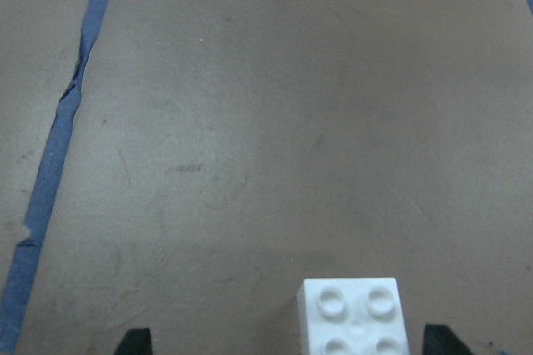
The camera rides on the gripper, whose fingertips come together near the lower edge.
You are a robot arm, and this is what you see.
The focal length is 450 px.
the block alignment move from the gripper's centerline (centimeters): 2.1 to the right and 1.3 up
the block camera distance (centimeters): 14.5
